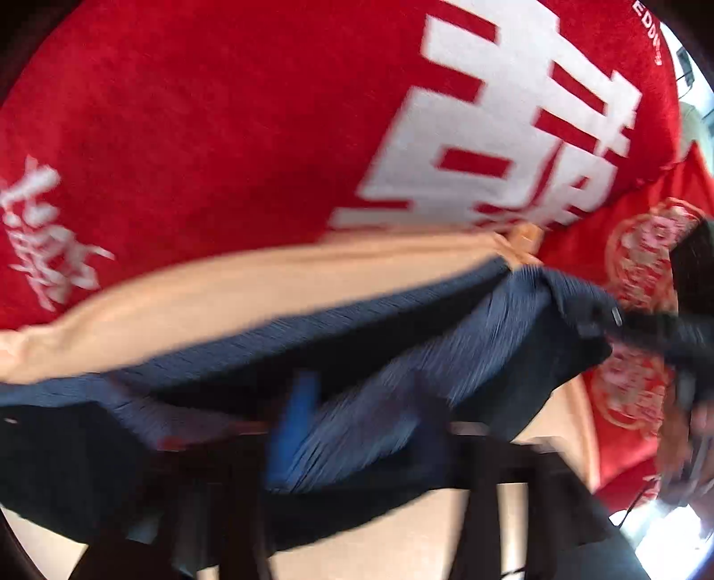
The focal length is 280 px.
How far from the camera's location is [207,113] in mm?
113

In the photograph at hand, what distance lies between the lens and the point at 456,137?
0.604 ft

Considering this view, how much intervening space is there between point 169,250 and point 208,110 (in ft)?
0.423

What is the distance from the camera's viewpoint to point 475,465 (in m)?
0.064

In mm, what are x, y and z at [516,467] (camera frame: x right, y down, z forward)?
(48, 50, 63)

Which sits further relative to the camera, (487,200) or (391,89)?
(487,200)

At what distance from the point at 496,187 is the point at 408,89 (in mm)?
160

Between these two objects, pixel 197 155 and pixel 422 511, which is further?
pixel 422 511

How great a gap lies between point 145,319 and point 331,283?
8.30 inches

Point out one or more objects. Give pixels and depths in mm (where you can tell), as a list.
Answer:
- red blanket (201, 134): 123 mm
- pants (402, 349)
- beige sheet (232, 289): 261 mm

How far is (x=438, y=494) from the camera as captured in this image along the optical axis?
0.793 ft

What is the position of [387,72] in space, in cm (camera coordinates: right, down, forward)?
(1.7, -14.4, 12.6)

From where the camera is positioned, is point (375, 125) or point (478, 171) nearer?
point (375, 125)

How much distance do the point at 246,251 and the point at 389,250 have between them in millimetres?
164

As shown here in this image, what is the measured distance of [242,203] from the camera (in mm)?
184

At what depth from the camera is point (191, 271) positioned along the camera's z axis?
0.236 meters

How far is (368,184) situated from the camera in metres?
0.211

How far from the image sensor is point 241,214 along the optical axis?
19.5 cm
